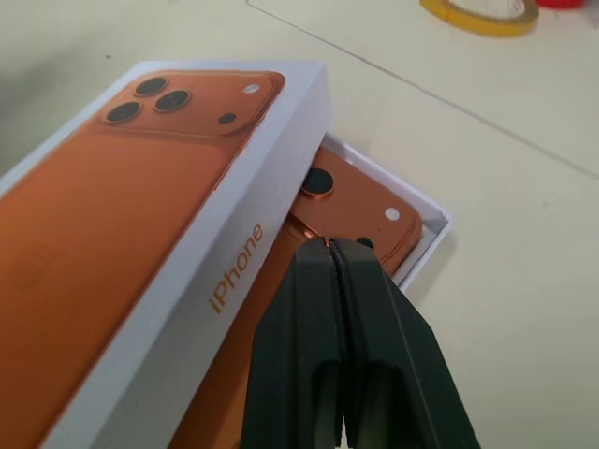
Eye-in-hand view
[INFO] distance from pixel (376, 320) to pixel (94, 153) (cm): 12.5
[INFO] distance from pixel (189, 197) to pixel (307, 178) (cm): 7.0
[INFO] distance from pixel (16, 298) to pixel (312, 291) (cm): 8.3
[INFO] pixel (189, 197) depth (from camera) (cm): 11.0
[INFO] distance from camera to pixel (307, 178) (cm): 16.8
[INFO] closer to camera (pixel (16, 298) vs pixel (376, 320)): pixel (376, 320)
